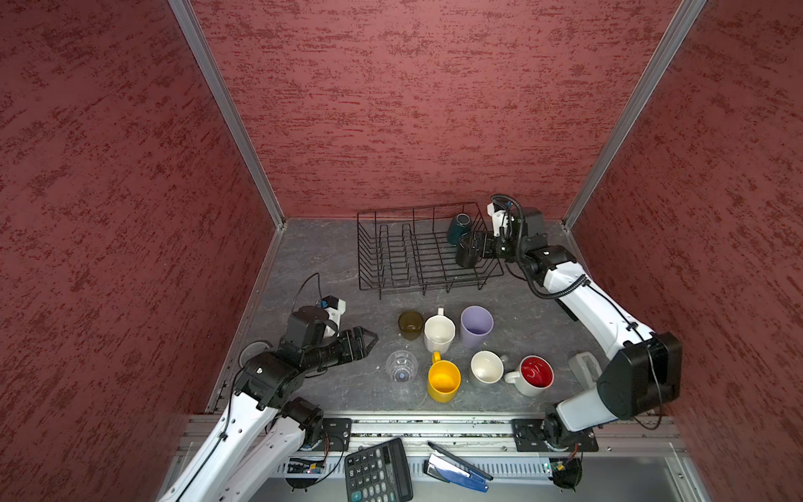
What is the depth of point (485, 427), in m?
0.779
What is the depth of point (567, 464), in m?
0.724
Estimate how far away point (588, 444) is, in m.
0.741
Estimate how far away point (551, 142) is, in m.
1.006
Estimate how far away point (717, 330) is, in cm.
66.8
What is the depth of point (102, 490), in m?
0.550
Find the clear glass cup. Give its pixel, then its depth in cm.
(402, 366), 85.7 cm
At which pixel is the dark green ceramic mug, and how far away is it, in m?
(462, 224), 1.050 m
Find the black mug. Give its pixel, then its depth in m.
(469, 259), 1.057 m
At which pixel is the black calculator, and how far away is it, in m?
(378, 472), 0.687 m
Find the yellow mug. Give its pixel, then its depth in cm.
(444, 377), 83.3 cm
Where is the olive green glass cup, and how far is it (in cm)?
(410, 325), 93.0 cm
